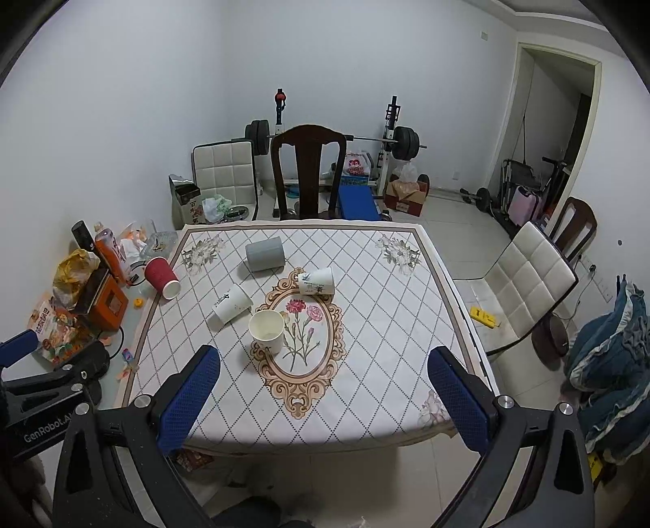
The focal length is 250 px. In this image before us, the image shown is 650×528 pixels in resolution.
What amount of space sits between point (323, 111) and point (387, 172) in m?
0.874

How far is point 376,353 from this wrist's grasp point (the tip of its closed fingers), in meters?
0.467

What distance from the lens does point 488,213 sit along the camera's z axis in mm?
2607

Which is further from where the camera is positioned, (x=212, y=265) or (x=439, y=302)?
(x=212, y=265)

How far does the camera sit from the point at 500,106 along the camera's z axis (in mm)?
1852

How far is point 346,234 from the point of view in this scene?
0.855 m

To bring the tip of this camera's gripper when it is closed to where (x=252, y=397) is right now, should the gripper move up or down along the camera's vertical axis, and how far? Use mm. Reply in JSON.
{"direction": "down", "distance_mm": 216}

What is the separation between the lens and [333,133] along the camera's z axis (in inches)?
48.81

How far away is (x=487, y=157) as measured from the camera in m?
2.381

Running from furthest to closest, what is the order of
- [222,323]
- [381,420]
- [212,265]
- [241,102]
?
[241,102], [212,265], [222,323], [381,420]

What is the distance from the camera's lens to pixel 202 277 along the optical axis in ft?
2.264

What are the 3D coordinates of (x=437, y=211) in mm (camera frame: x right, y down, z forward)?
(1249, -706, 2472)

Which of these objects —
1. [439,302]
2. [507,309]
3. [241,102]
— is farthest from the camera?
[241,102]

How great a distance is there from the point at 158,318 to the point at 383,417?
619 millimetres

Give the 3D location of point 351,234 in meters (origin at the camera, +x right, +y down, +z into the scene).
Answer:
(0.098, -0.144, 0.856)

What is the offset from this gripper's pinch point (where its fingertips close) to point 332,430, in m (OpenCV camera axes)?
(0.017, 0.269, 0.302)

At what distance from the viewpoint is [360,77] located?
5.800 feet

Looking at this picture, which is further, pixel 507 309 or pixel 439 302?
pixel 507 309

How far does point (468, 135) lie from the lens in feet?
7.175

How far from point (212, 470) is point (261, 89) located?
266.2 cm

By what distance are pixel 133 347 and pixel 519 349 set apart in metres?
2.007

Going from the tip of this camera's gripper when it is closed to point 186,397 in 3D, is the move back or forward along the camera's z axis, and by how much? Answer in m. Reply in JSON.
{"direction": "back", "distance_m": 0.051}

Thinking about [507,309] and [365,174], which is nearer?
[507,309]

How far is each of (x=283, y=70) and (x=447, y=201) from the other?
232.4 centimetres

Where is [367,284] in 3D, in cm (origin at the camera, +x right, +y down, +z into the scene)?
(12.4, 2.1, 70.3)

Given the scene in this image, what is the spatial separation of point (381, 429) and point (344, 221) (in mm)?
704

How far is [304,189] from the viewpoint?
1.424 meters
